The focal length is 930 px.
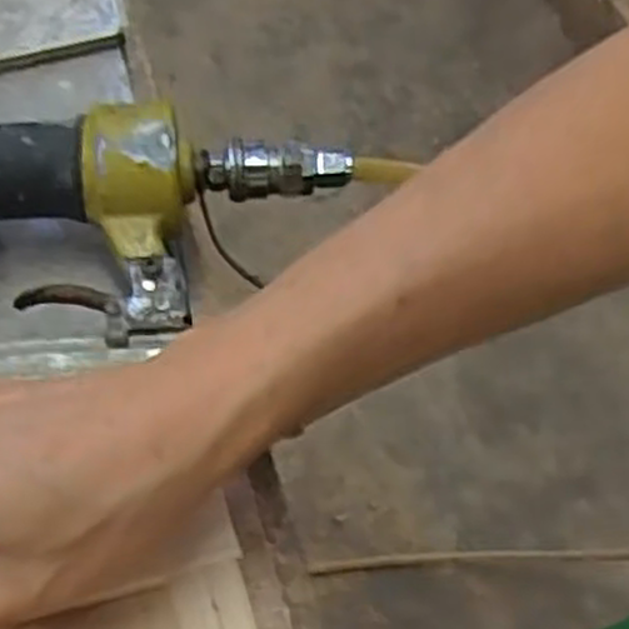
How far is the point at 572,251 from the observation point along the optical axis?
0.30 metres

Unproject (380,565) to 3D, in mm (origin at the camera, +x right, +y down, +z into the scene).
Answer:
(74, 279, 1010)

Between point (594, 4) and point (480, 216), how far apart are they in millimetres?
1215

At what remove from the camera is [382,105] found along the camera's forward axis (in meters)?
1.38

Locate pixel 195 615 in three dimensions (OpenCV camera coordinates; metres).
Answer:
(-0.040, 0.101, 0.299)

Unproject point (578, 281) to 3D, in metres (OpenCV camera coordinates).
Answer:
(0.082, -0.008, 0.306)

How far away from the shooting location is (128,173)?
14.22 inches

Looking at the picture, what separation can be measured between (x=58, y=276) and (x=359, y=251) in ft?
0.53

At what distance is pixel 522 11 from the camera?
151.0cm

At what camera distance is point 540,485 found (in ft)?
3.54

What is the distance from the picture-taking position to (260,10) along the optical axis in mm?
1484

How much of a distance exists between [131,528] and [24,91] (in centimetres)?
26.9

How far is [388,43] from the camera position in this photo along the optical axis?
1460mm

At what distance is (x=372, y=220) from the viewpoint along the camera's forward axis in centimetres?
29.7

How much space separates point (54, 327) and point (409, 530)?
720 mm

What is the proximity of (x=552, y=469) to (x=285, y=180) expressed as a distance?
795 mm

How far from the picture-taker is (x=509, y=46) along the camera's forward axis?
4.861ft

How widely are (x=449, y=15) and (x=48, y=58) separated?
1129 millimetres
